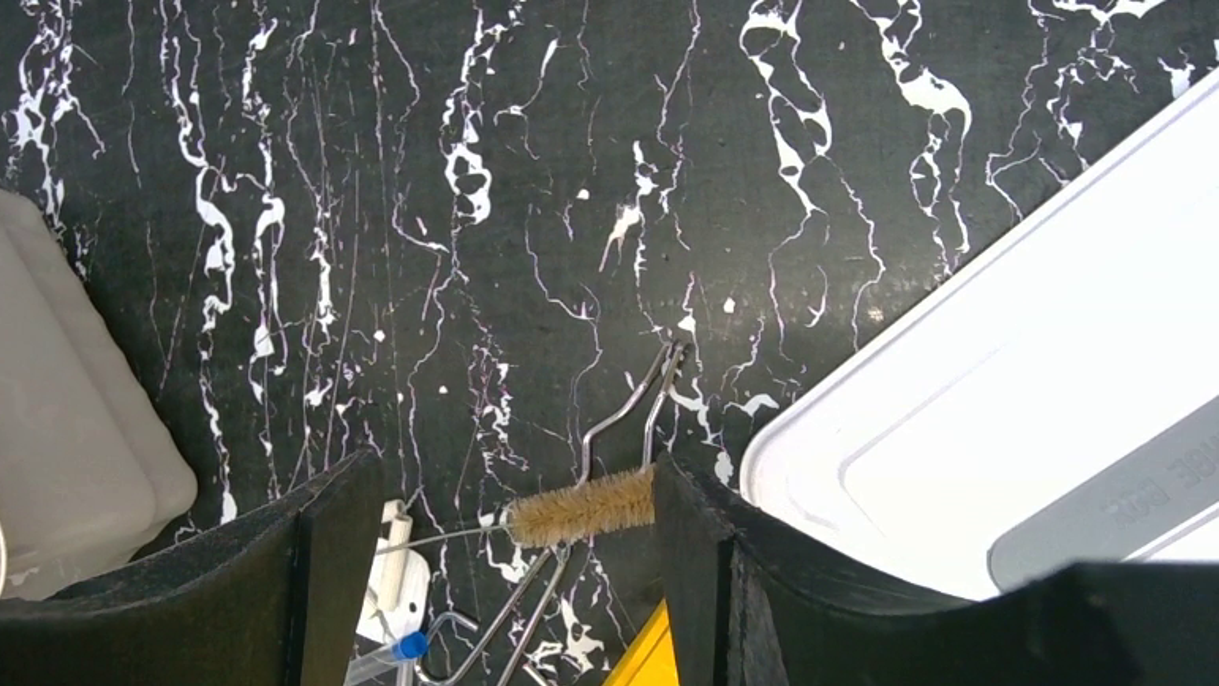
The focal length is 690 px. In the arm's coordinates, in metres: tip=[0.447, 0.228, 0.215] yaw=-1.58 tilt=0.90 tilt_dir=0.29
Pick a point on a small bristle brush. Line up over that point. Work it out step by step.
Small bristle brush: at (569, 514)
Going straight down, the gripper lands at: (670, 412)
Error right in the image: about -0.046 m
Error up in the image: about -0.048 m
Image right, in the arm's axes = (cos(yaw), sin(yaw)) = (cos(-1.58), sin(-1.58)) = (-0.009, -1.000)
Image up, in the arm's axes = (-sin(yaw), cos(yaw)) = (1.000, -0.009)
Move = error right * image right + error up * image up = -0.046 * (-0.009, -1.000) + (-0.048) * (1.000, -0.009) = (-0.048, 0.046) m
Target = tip + move = (0.447, 0.228) + (-0.048, 0.046) = (0.399, 0.274) m
Length of the move = sqrt((-0.048)^2 + 0.046^2) = 0.066 m
Lined up to begin with (within 0.02 m)? 0.066 >= 0.02, so no
